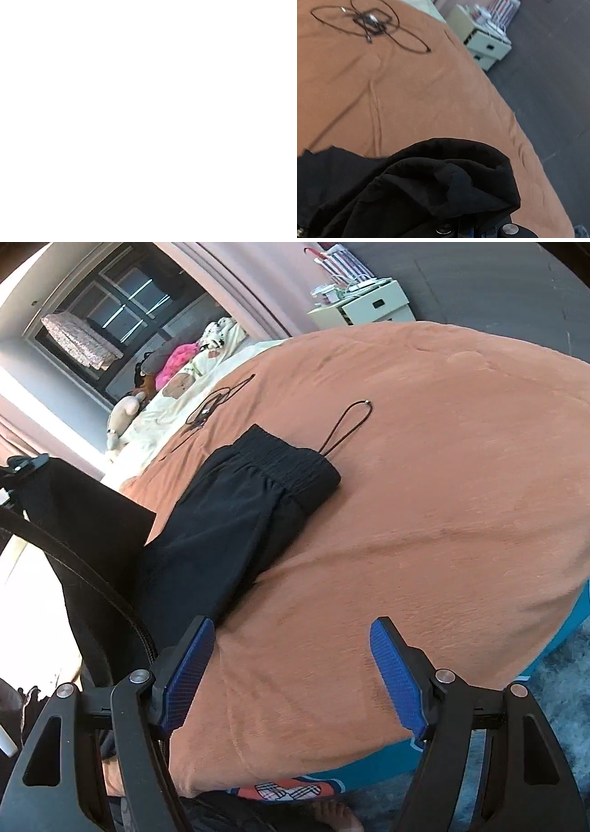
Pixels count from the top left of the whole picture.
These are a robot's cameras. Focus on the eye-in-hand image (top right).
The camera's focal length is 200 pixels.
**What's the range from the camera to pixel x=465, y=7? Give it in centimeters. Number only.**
130.5

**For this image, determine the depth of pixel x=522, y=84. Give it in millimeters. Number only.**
1334

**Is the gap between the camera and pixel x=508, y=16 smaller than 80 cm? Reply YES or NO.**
NO

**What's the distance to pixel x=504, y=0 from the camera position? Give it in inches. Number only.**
49.3

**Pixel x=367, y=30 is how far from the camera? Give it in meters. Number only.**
0.493

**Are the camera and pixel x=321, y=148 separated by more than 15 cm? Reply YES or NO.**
YES

